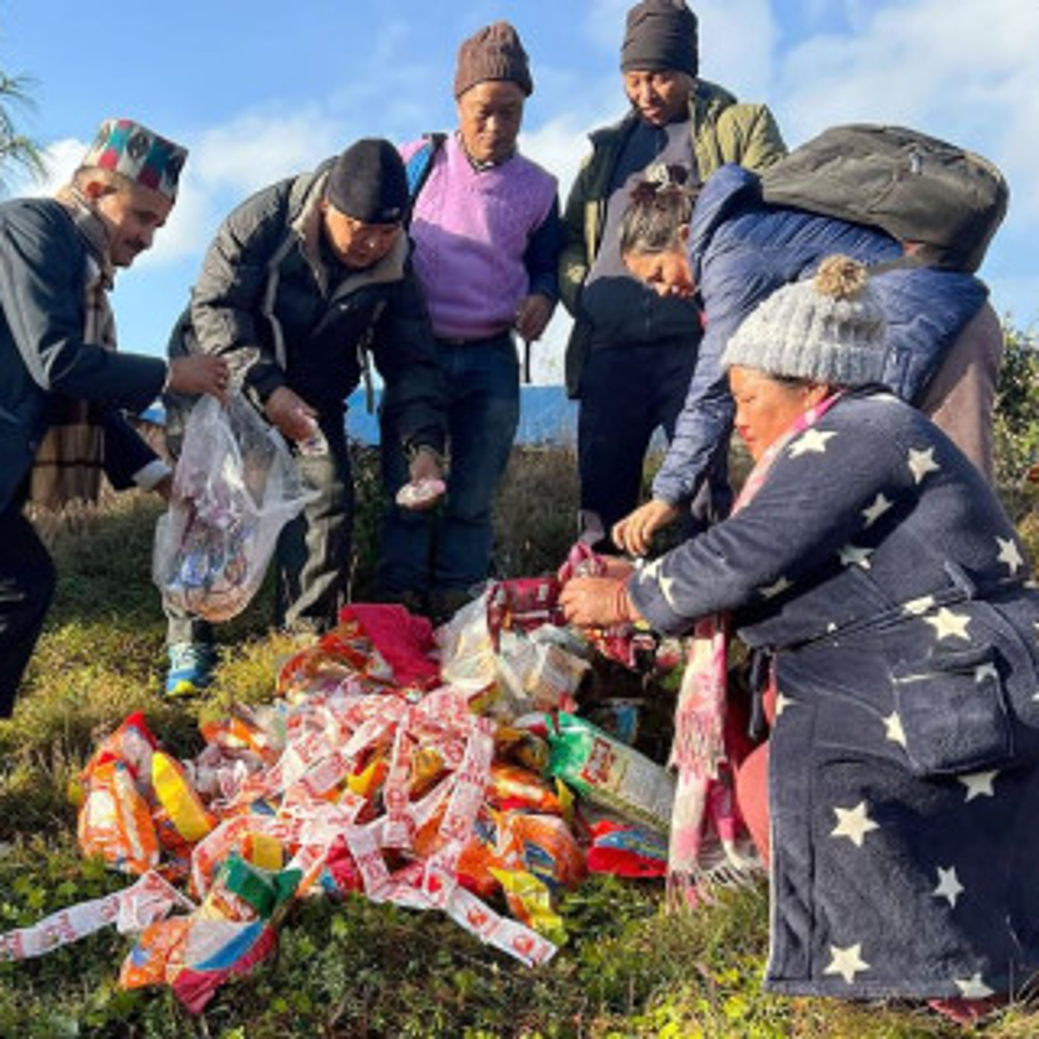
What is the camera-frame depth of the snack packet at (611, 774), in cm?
285.7
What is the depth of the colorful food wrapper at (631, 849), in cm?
276.4
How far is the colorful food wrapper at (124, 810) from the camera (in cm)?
282.2
